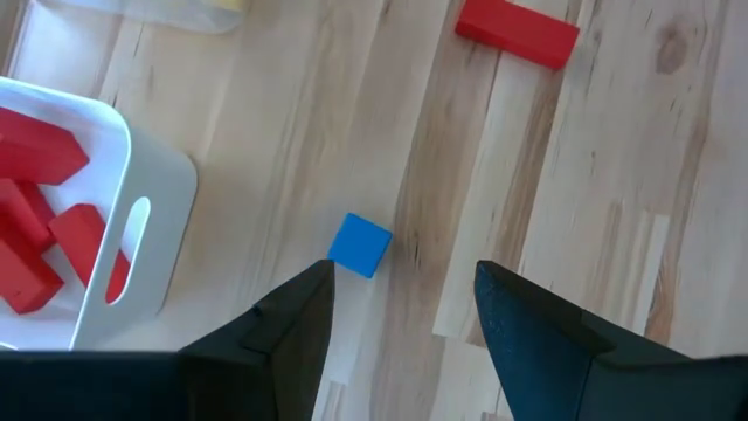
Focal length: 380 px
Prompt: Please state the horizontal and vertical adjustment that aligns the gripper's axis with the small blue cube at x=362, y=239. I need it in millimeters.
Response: It's 19 millimeters to the left and 36 millimeters down.

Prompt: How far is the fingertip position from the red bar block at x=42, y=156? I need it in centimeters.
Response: Approximately 25 centimeters.

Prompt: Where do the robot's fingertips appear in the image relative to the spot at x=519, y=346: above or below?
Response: The robot's fingertips appear above the spot at x=519, y=346 in the image.

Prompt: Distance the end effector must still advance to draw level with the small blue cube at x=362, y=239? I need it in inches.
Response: About 4 inches, forward only.

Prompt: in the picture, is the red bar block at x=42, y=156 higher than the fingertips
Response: Yes.

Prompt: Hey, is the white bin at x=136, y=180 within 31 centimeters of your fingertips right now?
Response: Yes.

